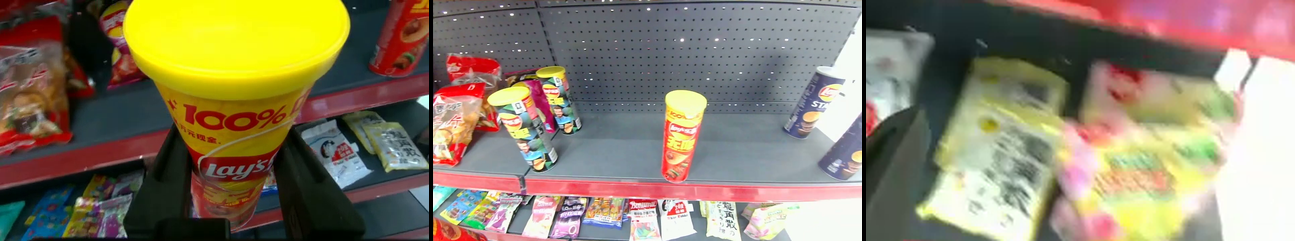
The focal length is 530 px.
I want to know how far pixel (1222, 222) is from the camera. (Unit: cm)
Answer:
125.9 cm
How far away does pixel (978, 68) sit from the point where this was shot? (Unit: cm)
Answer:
75.7 cm
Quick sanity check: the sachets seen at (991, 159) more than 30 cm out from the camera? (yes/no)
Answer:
Yes
